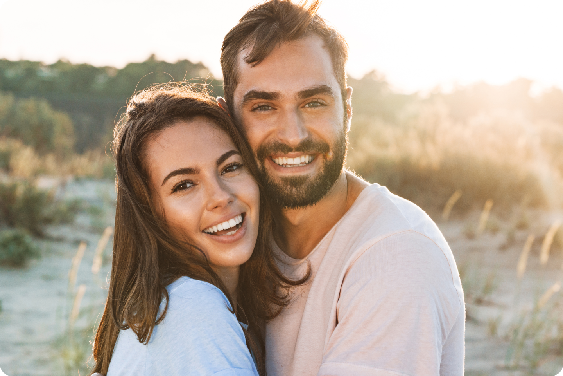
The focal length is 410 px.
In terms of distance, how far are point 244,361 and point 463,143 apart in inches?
383

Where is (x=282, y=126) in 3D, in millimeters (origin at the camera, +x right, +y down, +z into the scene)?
(4, -370, 2471)

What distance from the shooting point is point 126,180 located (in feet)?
7.14

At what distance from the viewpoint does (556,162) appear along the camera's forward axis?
32.9ft

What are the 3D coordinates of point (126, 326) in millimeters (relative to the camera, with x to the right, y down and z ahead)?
(-699, 625, 1843)

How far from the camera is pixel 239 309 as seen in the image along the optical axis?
238 centimetres

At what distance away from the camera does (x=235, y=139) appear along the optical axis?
94.3 inches

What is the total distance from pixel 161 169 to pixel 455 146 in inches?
357

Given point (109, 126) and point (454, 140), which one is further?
point (109, 126)

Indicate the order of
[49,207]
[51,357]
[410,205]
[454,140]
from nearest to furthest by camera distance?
[410,205] < [51,357] < [49,207] < [454,140]

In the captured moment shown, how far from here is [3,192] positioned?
784 cm

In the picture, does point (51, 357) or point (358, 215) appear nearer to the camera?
point (358, 215)

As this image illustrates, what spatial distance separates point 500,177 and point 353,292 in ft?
26.7

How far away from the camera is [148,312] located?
5.61ft

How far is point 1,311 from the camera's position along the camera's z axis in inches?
205

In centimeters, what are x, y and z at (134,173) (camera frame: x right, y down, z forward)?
(-77, -8, 215)

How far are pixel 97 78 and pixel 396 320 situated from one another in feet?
101

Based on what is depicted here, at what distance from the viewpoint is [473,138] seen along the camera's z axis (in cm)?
1068

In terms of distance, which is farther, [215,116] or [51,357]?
[51,357]

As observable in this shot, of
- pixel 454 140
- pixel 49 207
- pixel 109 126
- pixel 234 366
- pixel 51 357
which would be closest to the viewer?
pixel 234 366

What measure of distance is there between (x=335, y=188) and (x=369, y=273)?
0.85 m

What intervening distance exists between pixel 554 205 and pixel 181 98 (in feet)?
27.7

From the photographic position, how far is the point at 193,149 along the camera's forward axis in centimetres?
213
